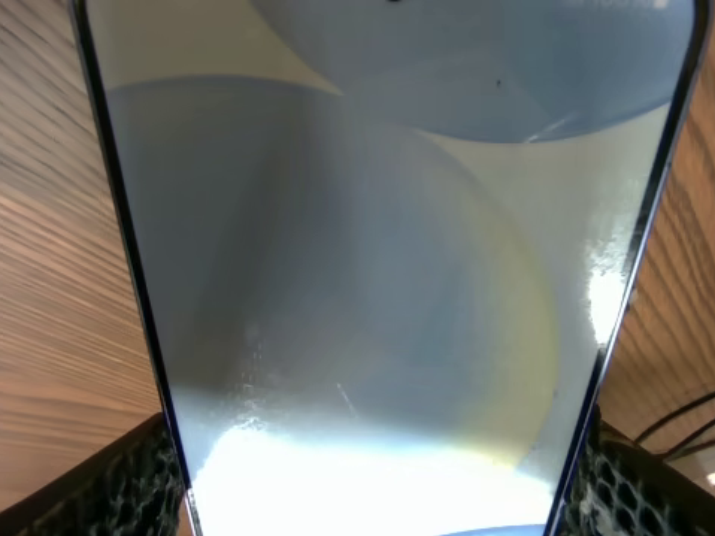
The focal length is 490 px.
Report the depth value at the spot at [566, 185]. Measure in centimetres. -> 6.5
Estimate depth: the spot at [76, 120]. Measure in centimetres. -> 11.8
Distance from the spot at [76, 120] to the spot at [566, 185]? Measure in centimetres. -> 11.1
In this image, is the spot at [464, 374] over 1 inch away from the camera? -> yes
